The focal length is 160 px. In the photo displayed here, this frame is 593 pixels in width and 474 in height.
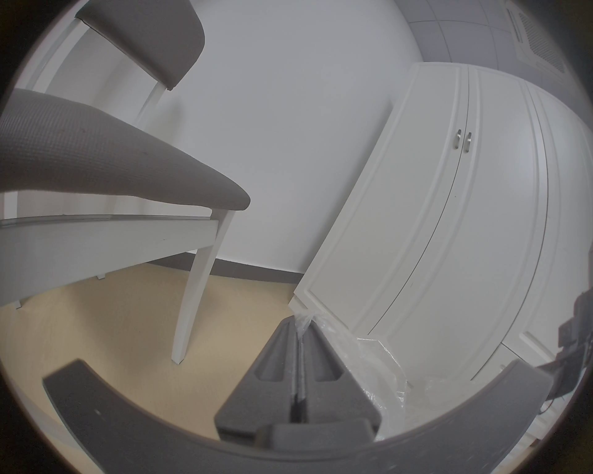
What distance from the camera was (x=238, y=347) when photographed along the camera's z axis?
1.412 feet

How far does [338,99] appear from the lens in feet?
2.186

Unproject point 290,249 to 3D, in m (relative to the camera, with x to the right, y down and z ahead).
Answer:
(-0.032, 0.070, 0.948)

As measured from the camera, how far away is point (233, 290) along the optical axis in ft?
2.287

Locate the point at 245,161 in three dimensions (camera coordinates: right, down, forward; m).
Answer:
(-0.203, -0.306, 0.585)

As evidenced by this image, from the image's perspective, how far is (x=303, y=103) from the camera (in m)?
0.592

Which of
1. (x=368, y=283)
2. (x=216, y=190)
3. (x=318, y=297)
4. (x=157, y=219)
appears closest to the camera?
(x=157, y=219)

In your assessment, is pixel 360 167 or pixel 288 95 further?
pixel 360 167

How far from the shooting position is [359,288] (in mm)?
581

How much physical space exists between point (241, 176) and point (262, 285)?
1.919 ft

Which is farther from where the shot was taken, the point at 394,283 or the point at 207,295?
the point at 207,295

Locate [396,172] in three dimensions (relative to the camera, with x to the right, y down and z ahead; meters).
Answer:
(0.431, -0.279, 0.583)

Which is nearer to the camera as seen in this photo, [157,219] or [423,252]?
[157,219]

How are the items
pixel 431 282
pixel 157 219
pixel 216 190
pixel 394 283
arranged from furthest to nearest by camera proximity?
pixel 394 283, pixel 431 282, pixel 216 190, pixel 157 219

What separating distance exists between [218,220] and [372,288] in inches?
22.08

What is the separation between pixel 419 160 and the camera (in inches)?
20.41

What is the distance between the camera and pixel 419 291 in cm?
43.1

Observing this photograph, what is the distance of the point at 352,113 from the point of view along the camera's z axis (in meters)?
0.754

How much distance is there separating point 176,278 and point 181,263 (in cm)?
7.7

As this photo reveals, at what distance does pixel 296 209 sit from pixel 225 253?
423mm

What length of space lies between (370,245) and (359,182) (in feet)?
1.021

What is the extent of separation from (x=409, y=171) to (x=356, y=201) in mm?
267

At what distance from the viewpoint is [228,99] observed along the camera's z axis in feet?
1.430
